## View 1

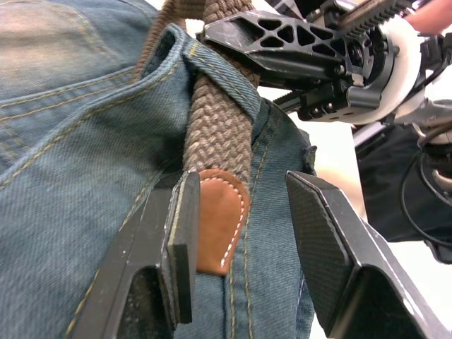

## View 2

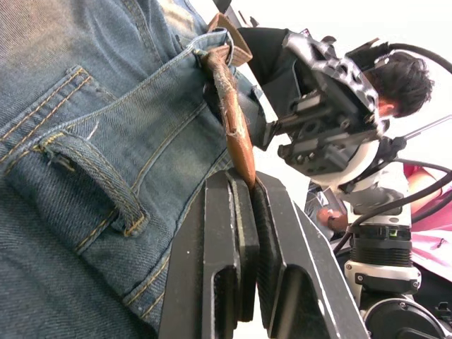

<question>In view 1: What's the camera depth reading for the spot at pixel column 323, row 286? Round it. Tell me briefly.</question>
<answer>It's 3 inches away.</answer>
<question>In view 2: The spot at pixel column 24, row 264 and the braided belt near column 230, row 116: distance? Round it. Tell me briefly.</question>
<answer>Close to 4 inches.</answer>
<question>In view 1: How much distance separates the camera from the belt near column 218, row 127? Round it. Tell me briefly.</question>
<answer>Looks like 4 inches.</answer>
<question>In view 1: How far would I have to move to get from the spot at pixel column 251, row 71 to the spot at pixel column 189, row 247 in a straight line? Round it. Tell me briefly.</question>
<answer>About 4 inches, straight-line.</answer>
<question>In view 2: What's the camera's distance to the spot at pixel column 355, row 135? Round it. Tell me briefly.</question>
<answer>7 inches, roughly.</answer>
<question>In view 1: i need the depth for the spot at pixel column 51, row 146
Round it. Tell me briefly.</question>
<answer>I'd say 3 inches.</answer>
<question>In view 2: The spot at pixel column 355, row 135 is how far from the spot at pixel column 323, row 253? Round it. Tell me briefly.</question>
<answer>Roughly 5 inches in a straight line.</answer>
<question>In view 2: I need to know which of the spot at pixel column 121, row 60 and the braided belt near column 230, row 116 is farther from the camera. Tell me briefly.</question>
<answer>The spot at pixel column 121, row 60 is more distant.</answer>
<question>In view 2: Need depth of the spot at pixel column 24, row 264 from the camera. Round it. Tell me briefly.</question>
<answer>That's 4 inches.</answer>
